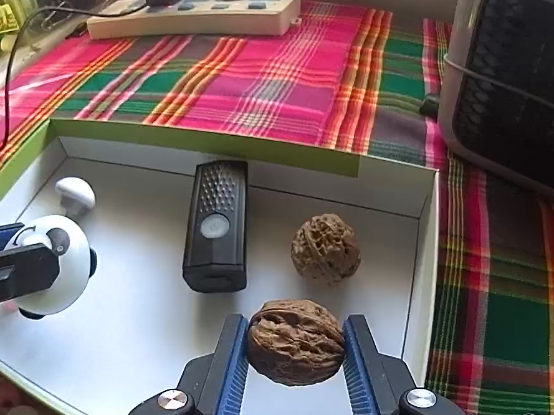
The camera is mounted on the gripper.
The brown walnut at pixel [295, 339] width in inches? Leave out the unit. 1.1
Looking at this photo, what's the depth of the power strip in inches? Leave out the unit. 13.4
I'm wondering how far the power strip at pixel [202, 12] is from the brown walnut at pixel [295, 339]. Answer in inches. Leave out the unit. 14.0
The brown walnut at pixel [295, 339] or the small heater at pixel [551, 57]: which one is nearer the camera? brown walnut
